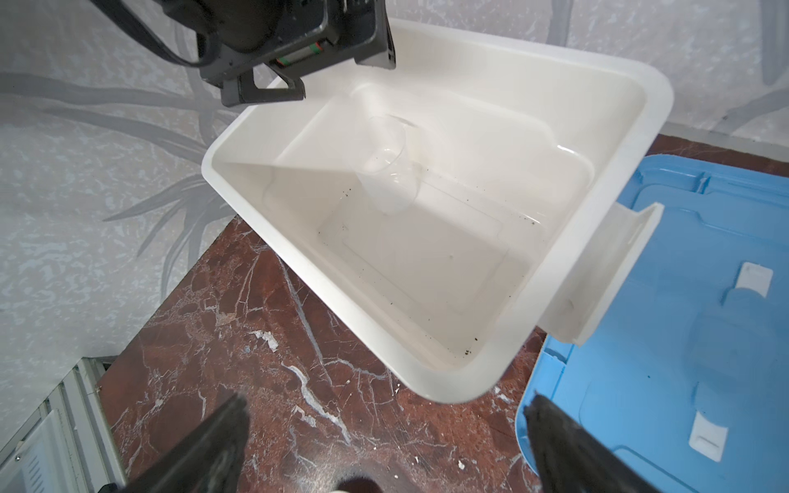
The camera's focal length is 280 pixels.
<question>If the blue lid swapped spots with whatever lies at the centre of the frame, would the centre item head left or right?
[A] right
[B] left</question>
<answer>[A]</answer>
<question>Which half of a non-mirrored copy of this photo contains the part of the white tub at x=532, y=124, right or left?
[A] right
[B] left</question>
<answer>[A]</answer>
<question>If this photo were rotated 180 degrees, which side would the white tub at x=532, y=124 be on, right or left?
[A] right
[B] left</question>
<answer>[B]</answer>
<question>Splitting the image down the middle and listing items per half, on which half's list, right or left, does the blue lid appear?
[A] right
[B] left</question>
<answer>[A]</answer>
